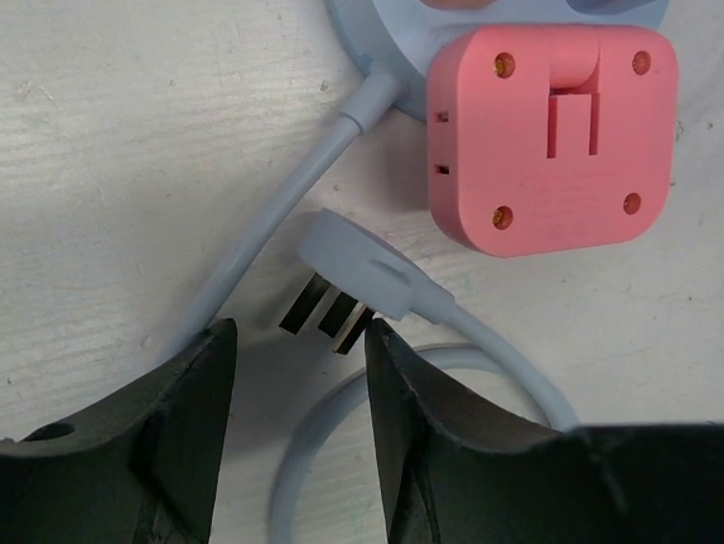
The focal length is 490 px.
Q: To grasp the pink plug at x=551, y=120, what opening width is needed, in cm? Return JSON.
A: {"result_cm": 6.4}
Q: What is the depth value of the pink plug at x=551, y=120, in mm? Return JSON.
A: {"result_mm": 119}
